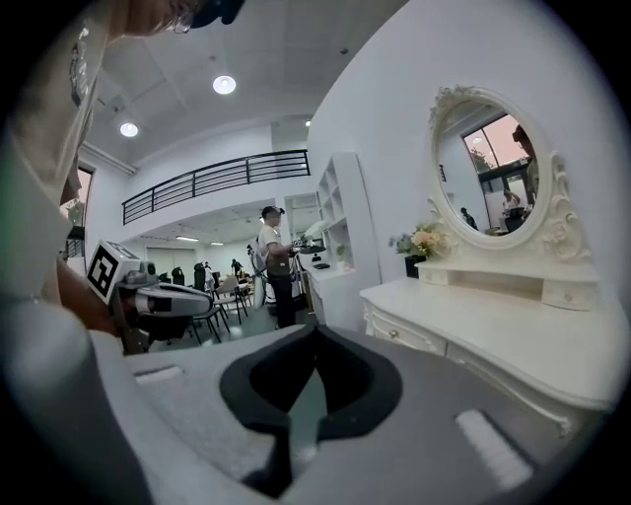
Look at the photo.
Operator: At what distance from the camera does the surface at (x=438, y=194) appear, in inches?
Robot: Around 23.5in.
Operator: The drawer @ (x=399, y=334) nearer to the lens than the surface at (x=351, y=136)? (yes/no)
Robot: Yes
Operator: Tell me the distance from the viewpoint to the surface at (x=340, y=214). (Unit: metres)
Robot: I'd say 1.609m.
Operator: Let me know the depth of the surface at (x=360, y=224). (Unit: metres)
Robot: Somewhere near 1.373m.
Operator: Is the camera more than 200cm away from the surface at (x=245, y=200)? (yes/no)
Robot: Yes
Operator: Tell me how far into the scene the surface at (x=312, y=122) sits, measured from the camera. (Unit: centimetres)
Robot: It's 259.3cm away.
